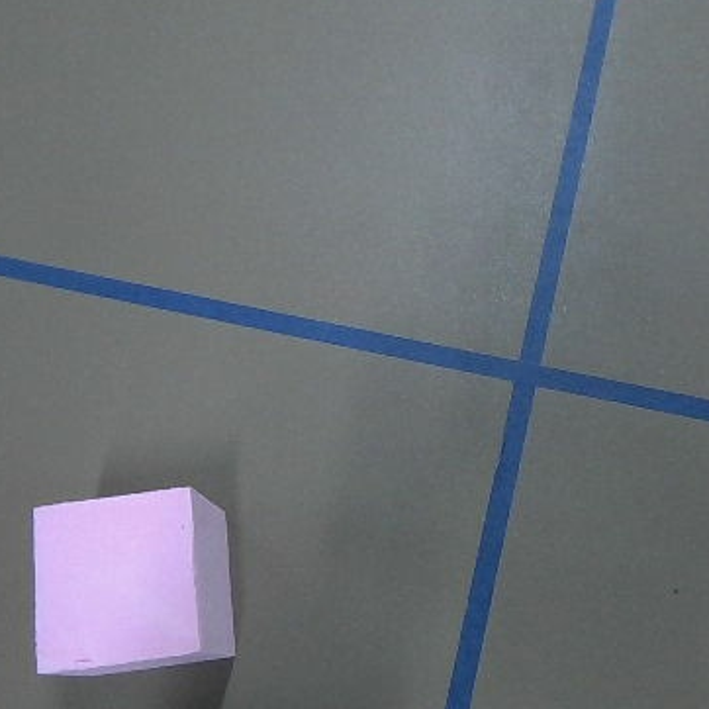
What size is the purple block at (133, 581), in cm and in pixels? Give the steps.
Real span ≈ 7.4 cm
Opposite edges: (36, 588), (227, 575)
Apparent span = √((227 - 36)² + (588 - 575)²) = 191 px
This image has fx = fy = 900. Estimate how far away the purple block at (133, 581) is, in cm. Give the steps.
Depth = focal length × real span / apparent span = 900 × 7.4 / 191 = 34.9 cm
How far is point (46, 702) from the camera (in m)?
0.381
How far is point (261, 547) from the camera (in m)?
0.397
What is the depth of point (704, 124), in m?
0.448
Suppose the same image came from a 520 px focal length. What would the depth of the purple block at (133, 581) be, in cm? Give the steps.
Depth = focal length × real span / apparent span = 520 × 7.4 / 191 = 20.1 cm
